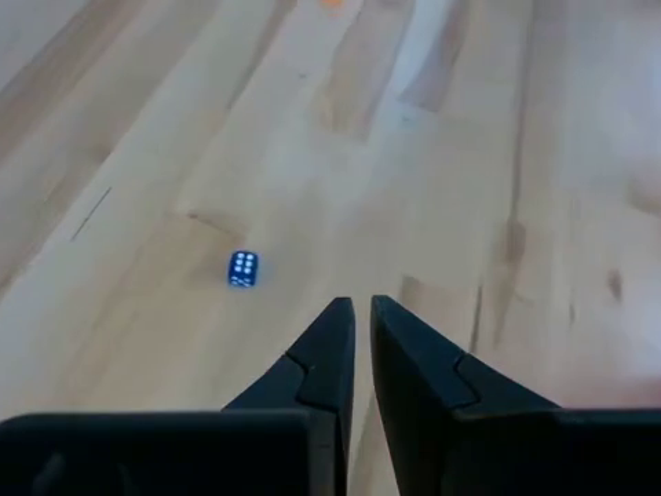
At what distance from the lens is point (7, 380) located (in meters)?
0.190

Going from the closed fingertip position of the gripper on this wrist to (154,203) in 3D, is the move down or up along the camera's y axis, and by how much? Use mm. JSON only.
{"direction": "up", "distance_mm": 42}

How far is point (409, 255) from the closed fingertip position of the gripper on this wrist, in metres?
0.151

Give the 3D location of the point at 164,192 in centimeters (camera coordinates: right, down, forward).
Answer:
(-9.1, -3.1, 24.5)

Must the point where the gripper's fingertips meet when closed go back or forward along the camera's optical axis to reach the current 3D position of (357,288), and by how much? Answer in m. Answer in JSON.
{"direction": "forward", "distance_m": 0.130}

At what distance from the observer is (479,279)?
0.841 feet

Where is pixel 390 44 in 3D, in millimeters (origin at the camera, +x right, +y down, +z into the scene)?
(45, -153, 337)

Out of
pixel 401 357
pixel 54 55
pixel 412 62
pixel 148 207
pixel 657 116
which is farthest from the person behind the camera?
pixel 657 116

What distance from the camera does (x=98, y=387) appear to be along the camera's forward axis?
0.195 m

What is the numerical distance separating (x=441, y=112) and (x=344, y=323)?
0.853 ft

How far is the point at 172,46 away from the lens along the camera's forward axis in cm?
29.6

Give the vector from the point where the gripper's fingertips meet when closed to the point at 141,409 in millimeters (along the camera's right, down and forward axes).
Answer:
(-92, 52, 85)

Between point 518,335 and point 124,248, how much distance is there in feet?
0.696

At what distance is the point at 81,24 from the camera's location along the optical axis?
0.291 metres

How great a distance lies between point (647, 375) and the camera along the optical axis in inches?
9.74

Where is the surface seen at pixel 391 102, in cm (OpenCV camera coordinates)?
(4.2, -10.0, 30.9)

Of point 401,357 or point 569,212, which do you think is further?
point 569,212

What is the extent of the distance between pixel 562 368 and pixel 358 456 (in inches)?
4.77

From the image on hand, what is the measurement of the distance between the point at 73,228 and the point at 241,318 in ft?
0.322

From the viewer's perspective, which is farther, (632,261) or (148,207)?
(632,261)

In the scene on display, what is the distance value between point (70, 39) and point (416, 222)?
9.75 inches

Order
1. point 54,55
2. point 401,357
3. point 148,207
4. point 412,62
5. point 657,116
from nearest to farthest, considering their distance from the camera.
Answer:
point 401,357, point 148,207, point 54,55, point 412,62, point 657,116

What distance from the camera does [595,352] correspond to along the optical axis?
0.248 metres

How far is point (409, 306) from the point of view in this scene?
24.0cm

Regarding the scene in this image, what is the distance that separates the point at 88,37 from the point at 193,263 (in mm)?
177

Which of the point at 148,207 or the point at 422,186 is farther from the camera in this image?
the point at 422,186

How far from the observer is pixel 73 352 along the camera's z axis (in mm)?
200
